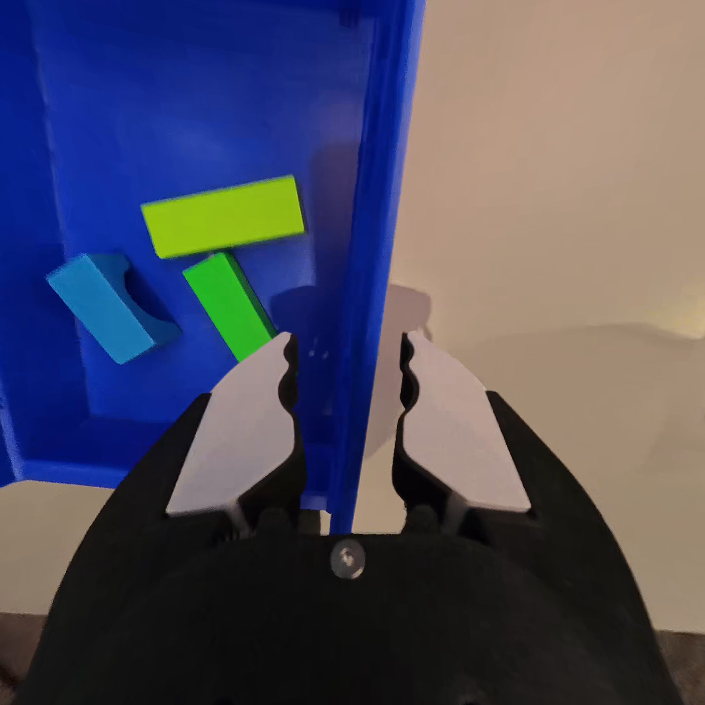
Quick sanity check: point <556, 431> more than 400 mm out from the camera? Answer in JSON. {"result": false}
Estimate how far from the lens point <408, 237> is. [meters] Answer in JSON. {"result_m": 0.190}
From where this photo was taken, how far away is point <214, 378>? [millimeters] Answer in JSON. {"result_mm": 218}
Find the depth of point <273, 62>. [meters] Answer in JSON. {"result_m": 0.163}
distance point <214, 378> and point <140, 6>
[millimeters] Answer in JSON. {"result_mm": 212}
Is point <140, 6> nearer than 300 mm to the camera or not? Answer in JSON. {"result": true}
